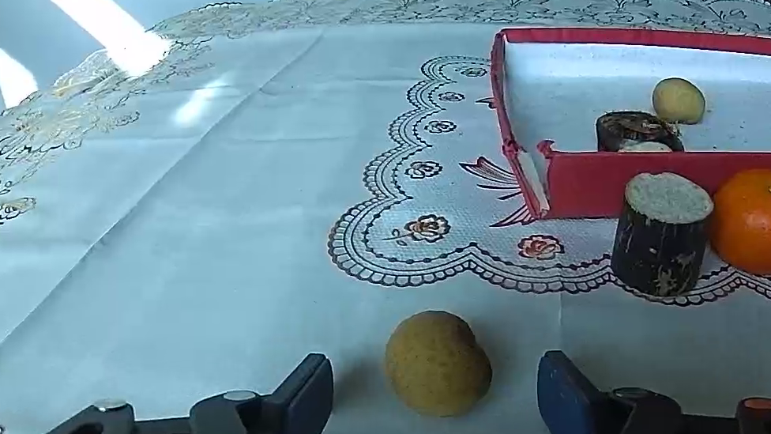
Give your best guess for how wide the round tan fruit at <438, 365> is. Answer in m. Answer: 0.026 metres
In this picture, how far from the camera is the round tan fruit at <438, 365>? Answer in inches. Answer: 5.9 inches
